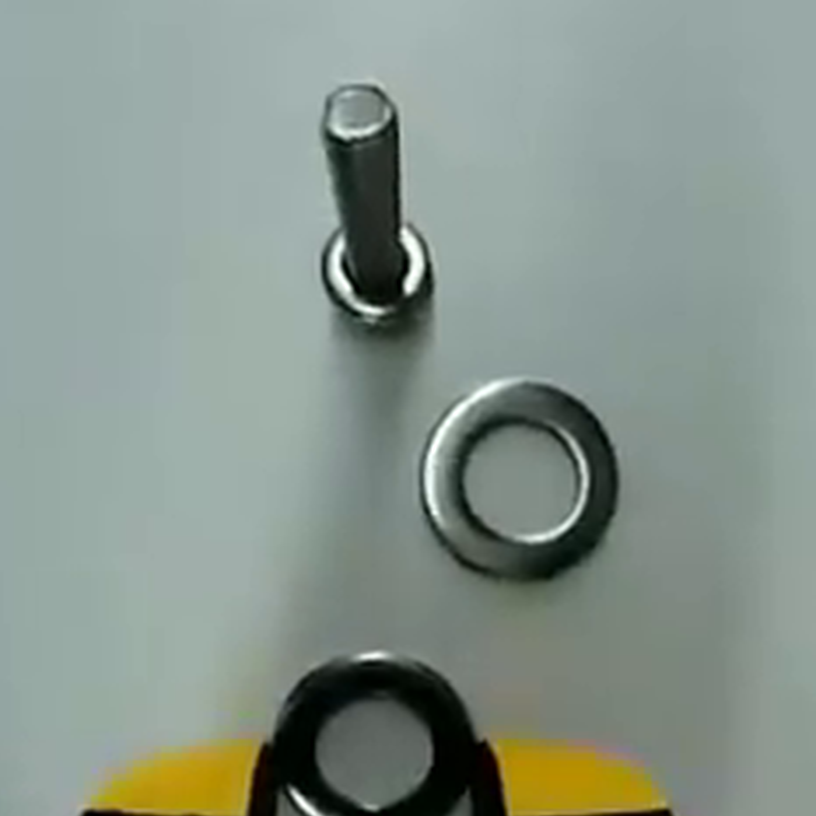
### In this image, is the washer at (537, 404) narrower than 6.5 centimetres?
Yes

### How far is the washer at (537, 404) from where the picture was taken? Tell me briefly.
It's 13.8 centimetres away.

